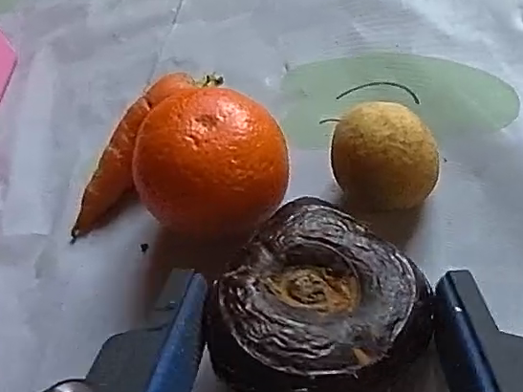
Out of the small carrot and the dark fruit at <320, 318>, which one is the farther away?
small carrot

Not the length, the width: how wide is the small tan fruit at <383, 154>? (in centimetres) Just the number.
2.5

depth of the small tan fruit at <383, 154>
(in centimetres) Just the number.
13.1

